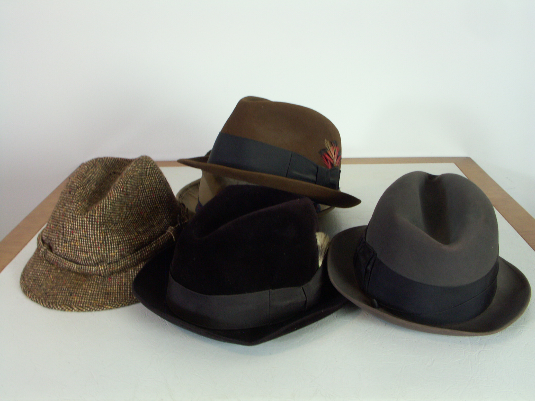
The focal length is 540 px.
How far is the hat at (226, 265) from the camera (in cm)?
67.9
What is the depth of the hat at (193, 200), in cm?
93.6
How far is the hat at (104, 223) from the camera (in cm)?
76.5
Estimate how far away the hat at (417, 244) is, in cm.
69.6
